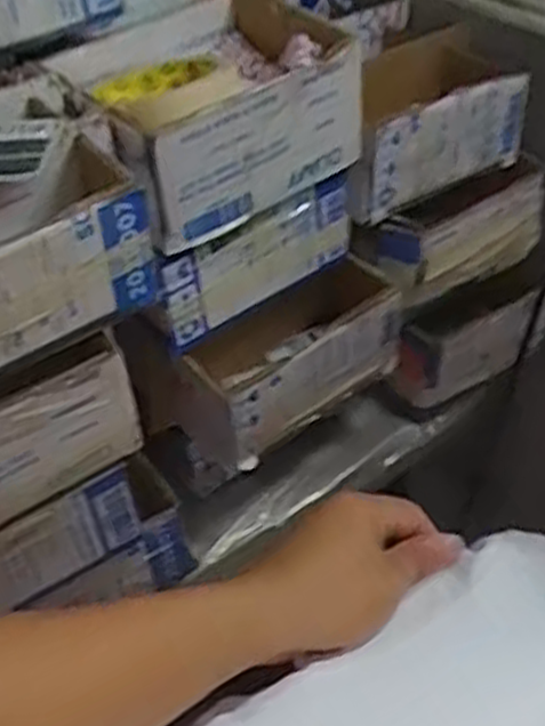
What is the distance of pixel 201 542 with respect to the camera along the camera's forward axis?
66.5cm

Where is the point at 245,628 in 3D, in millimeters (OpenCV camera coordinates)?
(-12, 120, 401)

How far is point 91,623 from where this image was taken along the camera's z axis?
0.37 meters

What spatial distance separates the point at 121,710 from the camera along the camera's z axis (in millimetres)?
367

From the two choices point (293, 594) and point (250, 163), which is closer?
point (293, 594)

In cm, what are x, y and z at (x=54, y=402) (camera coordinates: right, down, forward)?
(-10.8, 2.0, 44.5)

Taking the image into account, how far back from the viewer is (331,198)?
1.929 ft

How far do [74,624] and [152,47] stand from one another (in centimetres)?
36.8

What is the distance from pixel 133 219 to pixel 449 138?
29.7 centimetres

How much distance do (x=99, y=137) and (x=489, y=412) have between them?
43.4 cm

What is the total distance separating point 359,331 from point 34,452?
0.24 meters

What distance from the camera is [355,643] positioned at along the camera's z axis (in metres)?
0.44

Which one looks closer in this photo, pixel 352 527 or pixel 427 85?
pixel 352 527

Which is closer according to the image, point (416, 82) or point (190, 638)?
point (190, 638)

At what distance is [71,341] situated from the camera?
449 millimetres

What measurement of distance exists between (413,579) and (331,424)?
275 millimetres

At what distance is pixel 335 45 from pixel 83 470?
10.84 inches

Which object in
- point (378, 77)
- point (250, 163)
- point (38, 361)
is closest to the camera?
point (38, 361)

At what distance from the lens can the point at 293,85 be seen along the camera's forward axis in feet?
1.64

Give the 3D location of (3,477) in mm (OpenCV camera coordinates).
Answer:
(-136, 58, 454)

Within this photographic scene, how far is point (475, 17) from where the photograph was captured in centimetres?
73.3

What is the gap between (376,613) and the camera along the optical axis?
44.6 centimetres

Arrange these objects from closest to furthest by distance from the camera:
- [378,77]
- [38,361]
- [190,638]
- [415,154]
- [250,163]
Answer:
1. [190,638]
2. [38,361]
3. [250,163]
4. [415,154]
5. [378,77]
